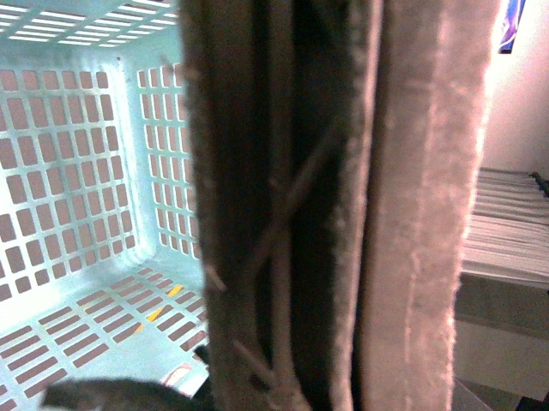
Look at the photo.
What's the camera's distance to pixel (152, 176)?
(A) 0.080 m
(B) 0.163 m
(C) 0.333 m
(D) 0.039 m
C
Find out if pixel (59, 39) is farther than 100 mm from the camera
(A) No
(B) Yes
B
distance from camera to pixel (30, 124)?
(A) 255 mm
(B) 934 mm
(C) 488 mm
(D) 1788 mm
A
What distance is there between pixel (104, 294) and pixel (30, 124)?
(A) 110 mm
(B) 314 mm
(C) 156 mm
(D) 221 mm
C
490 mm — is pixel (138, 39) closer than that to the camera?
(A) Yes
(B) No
A
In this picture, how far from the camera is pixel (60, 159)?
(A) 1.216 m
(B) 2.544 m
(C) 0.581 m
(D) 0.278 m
D
